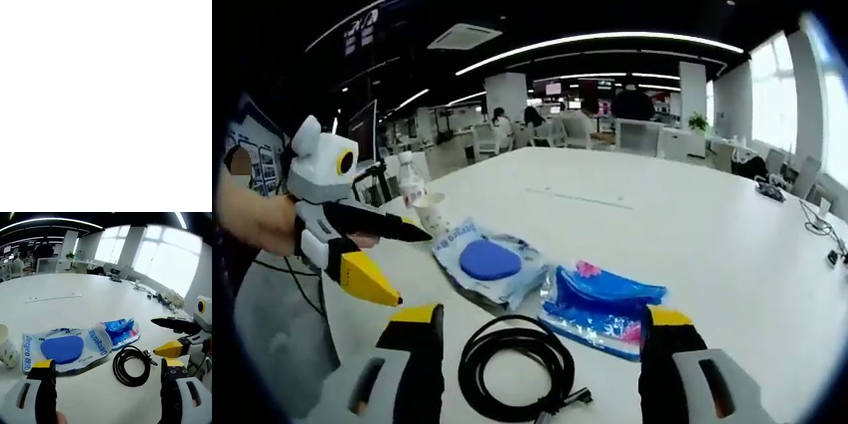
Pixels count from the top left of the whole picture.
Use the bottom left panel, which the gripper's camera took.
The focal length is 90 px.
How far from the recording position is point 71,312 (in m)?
0.338

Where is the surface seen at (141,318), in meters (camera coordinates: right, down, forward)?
(0.176, 0.000, 0.446)

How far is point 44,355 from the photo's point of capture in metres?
0.163

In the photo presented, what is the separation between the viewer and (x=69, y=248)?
3932mm

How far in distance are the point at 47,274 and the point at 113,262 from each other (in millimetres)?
2936

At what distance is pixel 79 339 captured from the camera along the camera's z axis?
22.9cm

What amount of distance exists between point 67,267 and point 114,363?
211.27 inches

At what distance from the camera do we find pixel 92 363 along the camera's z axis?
0.189 m

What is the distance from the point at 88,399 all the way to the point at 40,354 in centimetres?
14.1

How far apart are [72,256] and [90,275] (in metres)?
2.712

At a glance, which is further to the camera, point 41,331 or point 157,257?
point 157,257

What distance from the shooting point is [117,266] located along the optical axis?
112.64 inches

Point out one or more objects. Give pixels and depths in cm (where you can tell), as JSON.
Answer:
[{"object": "paper cup", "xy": [1, 344]}, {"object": "coiled black cable", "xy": [131, 366]}, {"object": "white table", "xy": [65, 307], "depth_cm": 35.1}]

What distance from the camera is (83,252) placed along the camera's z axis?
4516 millimetres

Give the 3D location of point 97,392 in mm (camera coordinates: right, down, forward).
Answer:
(-16, 149, 143)

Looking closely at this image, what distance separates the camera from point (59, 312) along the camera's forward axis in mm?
314

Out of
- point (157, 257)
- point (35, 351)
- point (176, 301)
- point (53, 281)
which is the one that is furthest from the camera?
point (157, 257)

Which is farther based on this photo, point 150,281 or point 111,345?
point 150,281
